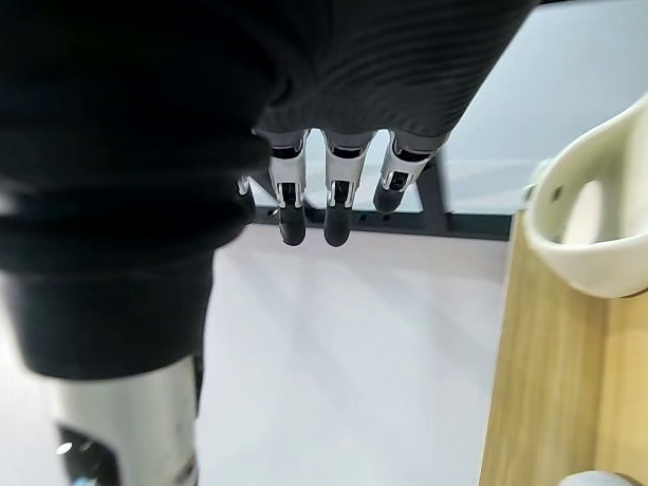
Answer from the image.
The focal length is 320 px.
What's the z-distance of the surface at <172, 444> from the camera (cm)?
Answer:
5.9 cm.
